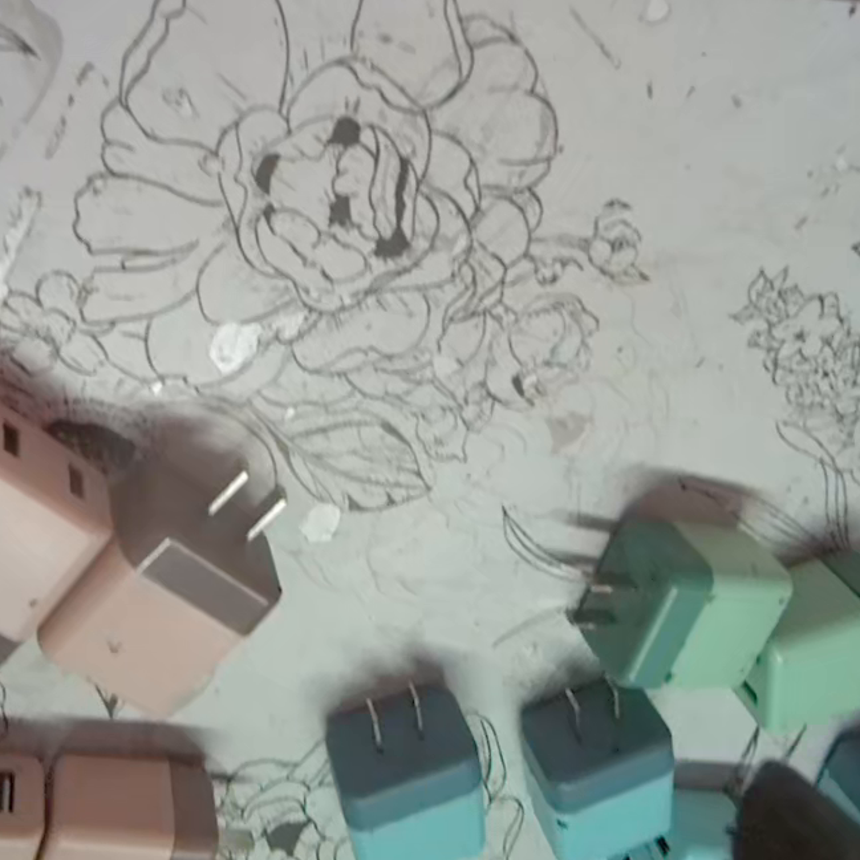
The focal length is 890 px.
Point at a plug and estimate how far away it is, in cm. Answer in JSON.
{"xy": [175, 595], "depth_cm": 20.3}
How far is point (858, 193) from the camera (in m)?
0.235
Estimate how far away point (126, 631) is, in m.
0.205
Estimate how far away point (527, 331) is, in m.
0.230
